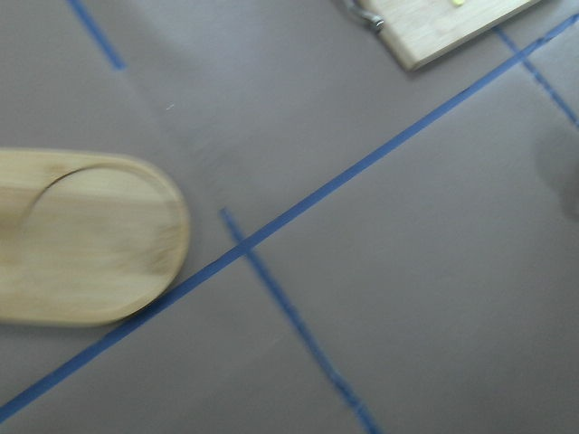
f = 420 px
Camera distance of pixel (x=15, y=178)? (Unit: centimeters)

Roughly 34.3 centimeters

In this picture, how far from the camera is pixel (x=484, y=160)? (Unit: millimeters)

Roughly 447 millimeters

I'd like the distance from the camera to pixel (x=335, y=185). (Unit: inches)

Roughly 15.9 inches

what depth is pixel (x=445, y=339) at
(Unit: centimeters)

Roughly 38.1 centimeters

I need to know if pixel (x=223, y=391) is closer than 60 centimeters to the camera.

Yes

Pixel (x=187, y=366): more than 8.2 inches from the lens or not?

Yes

